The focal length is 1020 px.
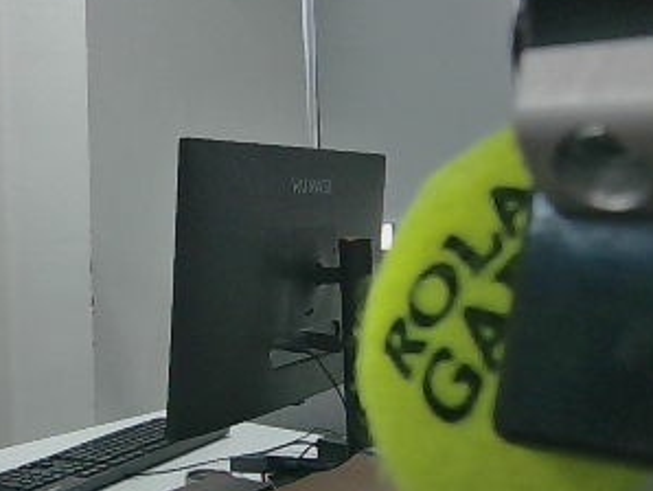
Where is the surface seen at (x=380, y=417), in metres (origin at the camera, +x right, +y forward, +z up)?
(0.006, 0.121, -0.020)

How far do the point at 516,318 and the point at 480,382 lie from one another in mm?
10

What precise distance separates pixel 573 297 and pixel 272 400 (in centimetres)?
112.3

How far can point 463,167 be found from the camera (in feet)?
0.379

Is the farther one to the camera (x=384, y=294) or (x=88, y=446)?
(x=88, y=446)

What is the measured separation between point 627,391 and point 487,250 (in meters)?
0.023

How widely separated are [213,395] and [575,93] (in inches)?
40.42

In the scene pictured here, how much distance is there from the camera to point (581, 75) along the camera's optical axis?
96mm

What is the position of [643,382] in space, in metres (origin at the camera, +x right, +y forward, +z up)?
(0.029, 0.096, -0.013)

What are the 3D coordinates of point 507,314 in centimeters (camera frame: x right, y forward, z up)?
(1.8, 10.5, -0.7)

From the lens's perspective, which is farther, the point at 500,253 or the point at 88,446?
the point at 88,446

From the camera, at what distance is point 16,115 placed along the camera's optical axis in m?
2.476

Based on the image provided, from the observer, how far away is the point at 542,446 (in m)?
0.101

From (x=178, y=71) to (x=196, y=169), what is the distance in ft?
5.449

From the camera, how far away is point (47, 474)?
133.1cm

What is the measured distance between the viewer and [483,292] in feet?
0.367

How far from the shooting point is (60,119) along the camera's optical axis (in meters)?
2.407

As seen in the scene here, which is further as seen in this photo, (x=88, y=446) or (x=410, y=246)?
(x=88, y=446)

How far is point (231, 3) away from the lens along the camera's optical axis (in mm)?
2808

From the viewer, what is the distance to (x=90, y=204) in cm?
237.6
